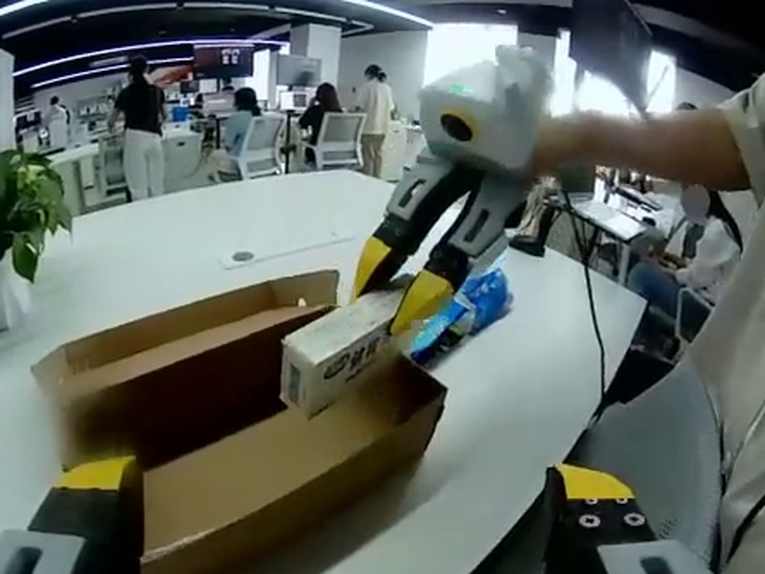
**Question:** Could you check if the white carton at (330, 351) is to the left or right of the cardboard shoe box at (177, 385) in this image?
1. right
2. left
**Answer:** 1. right

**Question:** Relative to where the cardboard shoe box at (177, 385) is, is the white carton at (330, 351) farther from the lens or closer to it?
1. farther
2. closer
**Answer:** 2. closer

